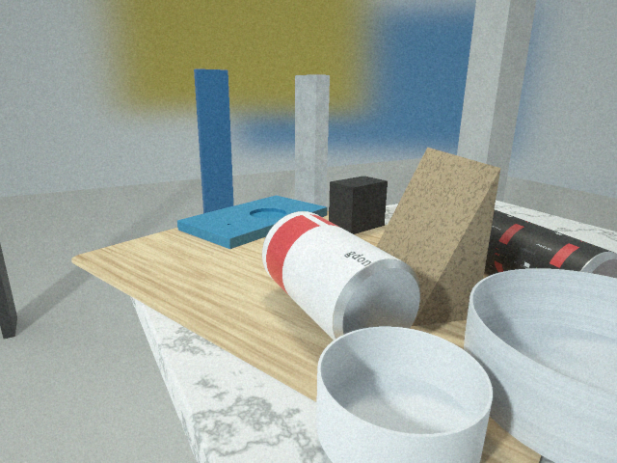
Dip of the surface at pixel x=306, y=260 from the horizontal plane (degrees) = 54
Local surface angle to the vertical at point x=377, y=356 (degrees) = 0
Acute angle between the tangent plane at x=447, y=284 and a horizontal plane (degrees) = 90
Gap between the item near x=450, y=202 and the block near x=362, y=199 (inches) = 3.8
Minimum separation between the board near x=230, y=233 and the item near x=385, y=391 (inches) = 9.2
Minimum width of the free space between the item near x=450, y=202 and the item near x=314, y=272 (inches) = 0.8
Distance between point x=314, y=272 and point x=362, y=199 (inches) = 9.2
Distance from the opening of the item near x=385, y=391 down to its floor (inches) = 1.2
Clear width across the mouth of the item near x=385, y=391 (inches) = 3.1
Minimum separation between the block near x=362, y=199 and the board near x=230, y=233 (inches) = 1.2
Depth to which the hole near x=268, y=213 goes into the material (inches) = 0.2
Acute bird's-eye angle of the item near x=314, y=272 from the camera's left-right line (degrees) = 63
